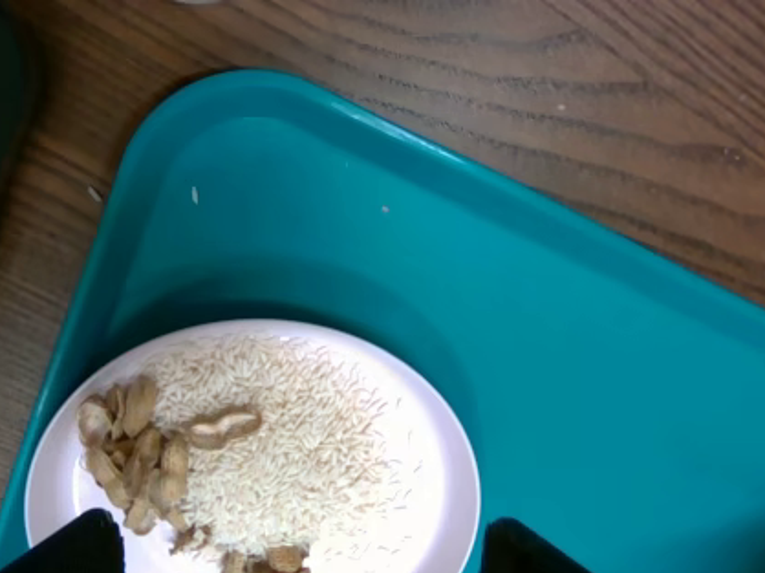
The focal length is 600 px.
To center the gripper on the teal tray @ column 674, row 421, go left or right? Tell me briefly.
=> To center on the teal tray @ column 674, row 421, the arm must translate right.
